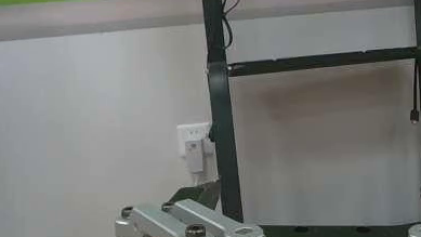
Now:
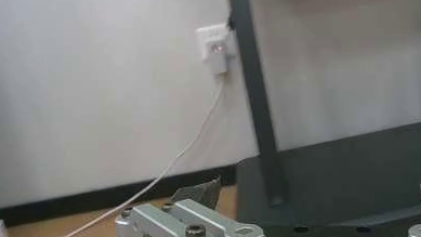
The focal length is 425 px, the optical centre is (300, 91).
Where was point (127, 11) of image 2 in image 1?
[109, 104]
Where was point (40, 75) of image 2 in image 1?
[13, 161]
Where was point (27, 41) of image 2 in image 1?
[4, 127]
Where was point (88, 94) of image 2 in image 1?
[60, 182]
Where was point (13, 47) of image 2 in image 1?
out of view
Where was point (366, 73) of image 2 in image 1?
[338, 176]
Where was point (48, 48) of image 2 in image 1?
[25, 134]
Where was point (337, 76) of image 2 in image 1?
[310, 178]
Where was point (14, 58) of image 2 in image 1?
out of view
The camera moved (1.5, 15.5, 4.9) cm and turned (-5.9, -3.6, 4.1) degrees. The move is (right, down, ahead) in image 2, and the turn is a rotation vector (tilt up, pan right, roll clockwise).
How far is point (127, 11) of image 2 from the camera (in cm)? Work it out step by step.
Same point in image 1: (109, 104)
Lens distortion: small
Corrected for the turn = (109, 104) rotated by (5.9, 3.6, -4.1) degrees = (140, 73)
Disparity in y = 73 - 11 = 62 px
Pixels from centre = 73 - 91 = -18 px
Depth = (focal length * move down - pixels from centre * move ahead) / disparity = (425 * 15.5 - (-18) * 4.9) / 62 = (6587.5 - (-88.2)) / 62 = 6675.7 / 62 = 107.7 cm
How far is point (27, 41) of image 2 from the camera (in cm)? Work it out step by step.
Same point in image 1: (4, 127)
Lens distortion: small
Corrected for the turn = (4, 127) rotated by (5.9, 3.6, -4.1) degrees = (45, 102)
Disparity in y = 102 - 41 = 61 px
Pixels from centre = 102 - 91 = 11 px
Depth = (focal length * move down - pixels from centre * move ahead) / disparity = (425 * 15.5 - 11 * 4.9) / 61 = (6587.5 - 53.9) / 61 = 6533.6 / 61 = 107.1 cm
